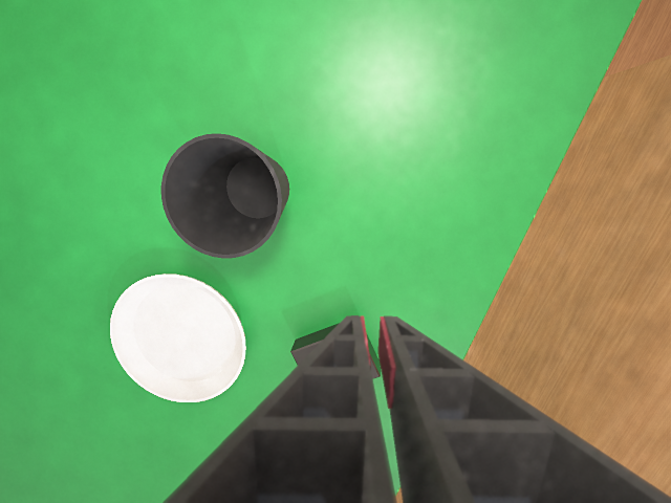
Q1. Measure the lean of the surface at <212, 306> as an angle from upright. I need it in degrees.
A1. 89 degrees.

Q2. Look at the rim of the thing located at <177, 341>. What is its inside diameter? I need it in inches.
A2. 5.6 in.

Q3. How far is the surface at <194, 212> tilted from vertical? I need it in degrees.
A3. 9 degrees.

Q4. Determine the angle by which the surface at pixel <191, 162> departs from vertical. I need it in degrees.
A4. 9 degrees.

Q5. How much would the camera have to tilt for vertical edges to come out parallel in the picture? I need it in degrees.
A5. 75 degrees.

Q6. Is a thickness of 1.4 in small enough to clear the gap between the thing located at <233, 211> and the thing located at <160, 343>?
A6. Yes.

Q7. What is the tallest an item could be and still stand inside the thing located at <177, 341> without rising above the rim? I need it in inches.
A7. 0.6 in.

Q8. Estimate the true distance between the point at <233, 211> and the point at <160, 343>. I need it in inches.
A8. 6.9 in.

